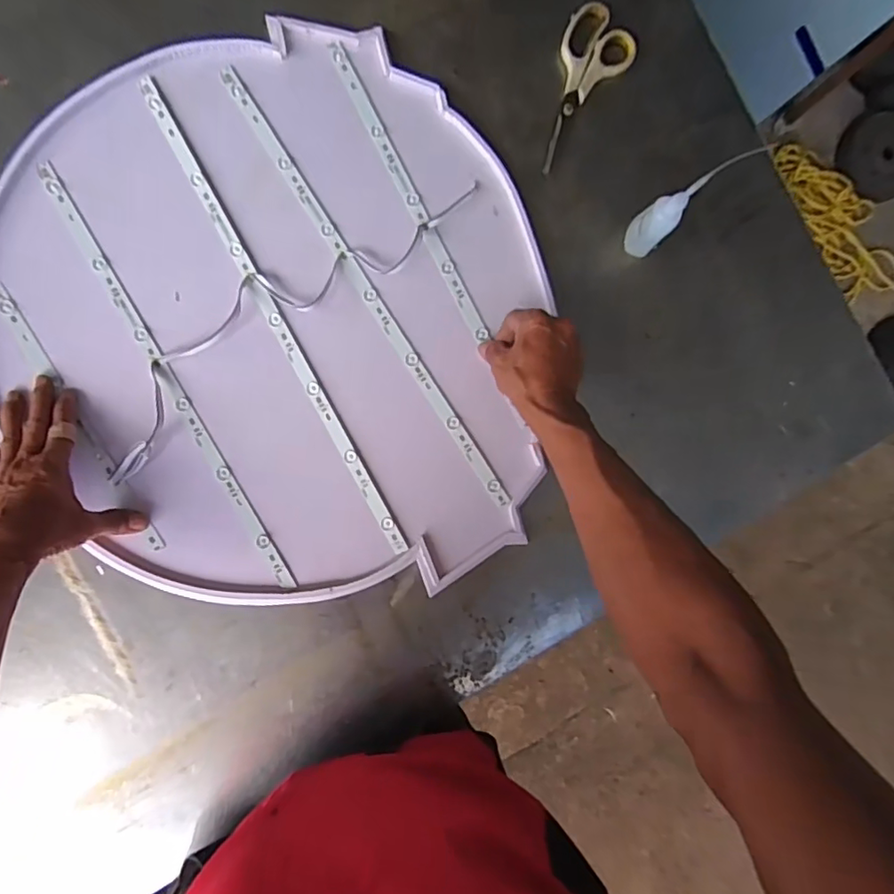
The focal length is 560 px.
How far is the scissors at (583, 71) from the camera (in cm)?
60.0
